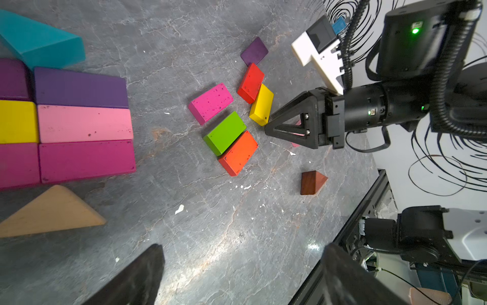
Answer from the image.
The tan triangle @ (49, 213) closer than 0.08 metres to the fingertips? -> no
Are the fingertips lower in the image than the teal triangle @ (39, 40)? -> Yes.
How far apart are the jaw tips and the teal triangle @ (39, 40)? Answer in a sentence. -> It measures 0.202 metres.
